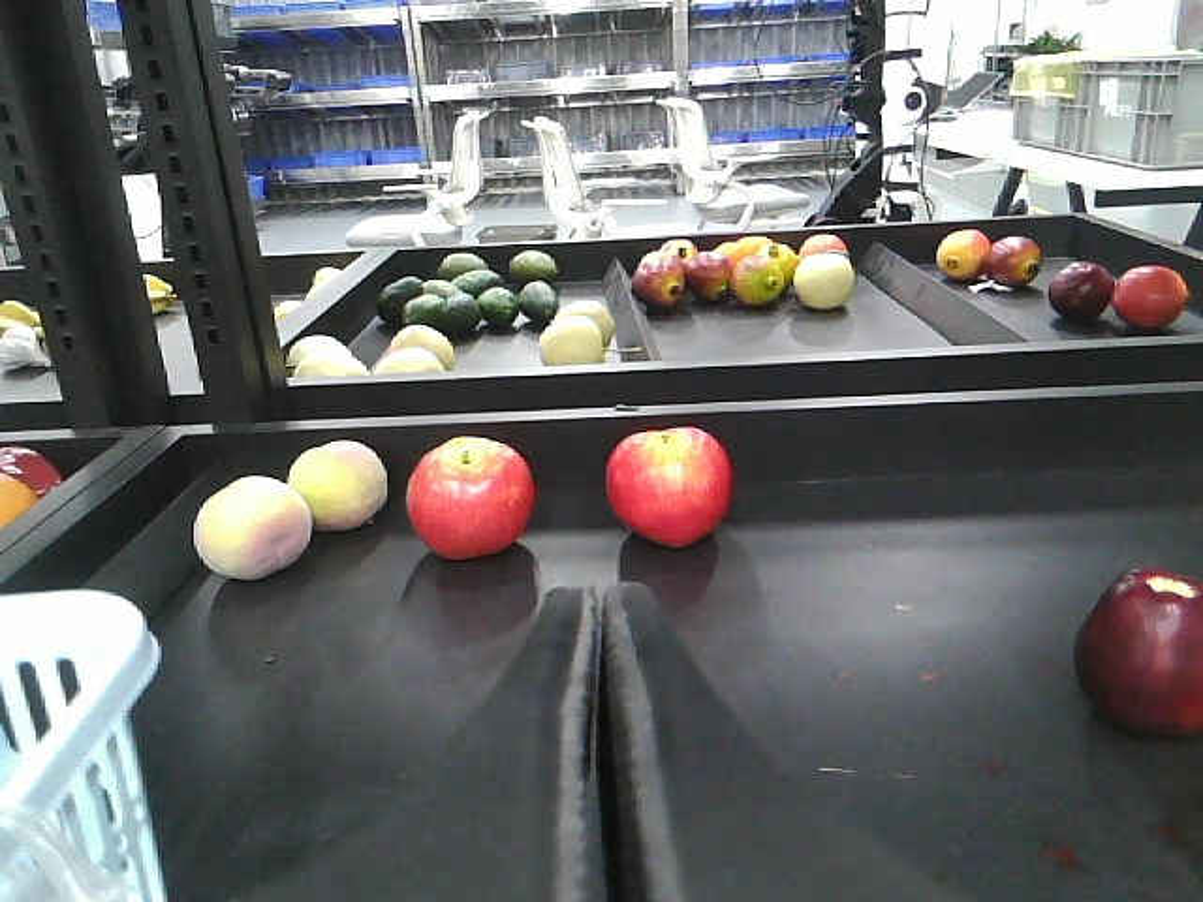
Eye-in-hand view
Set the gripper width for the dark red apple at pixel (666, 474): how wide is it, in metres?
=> roughly 0.097 m
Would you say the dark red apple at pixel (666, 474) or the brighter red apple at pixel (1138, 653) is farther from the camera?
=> the dark red apple
